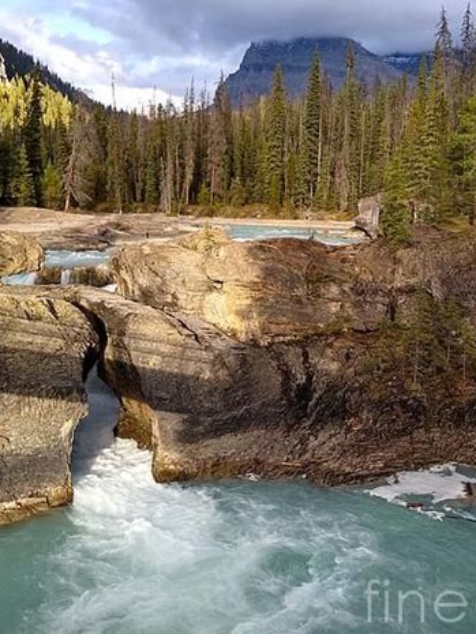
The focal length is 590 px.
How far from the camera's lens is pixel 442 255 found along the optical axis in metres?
22.3

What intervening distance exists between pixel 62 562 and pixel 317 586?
5.34 metres

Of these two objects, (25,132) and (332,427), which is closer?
(332,427)

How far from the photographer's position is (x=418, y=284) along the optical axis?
21244mm

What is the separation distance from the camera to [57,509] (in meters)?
14.6

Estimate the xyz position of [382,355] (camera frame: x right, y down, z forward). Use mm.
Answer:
(4650, 1218, 18853)

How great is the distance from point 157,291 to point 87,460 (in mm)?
5623

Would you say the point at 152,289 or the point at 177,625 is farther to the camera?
the point at 152,289

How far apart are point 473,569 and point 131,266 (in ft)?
43.7

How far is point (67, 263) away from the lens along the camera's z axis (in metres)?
30.8

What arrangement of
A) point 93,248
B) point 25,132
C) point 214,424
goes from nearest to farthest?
point 214,424
point 93,248
point 25,132

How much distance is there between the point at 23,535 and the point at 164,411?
4.56 m

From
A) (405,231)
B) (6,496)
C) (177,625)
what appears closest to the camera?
(177,625)

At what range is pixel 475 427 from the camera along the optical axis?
1750 centimetres

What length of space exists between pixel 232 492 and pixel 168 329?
4.88 meters

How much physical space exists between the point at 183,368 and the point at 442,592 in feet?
27.8

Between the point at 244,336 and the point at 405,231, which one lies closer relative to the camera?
the point at 244,336

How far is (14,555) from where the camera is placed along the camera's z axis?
43.0 feet

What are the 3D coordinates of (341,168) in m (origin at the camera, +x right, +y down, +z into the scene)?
(11.91, -17.09, 66.16)

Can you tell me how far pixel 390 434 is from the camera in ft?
56.5

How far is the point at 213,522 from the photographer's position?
14339 millimetres

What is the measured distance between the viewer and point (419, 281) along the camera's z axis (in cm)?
2137

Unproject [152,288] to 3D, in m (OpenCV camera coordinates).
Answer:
(-2.79, -0.95, 19.35)
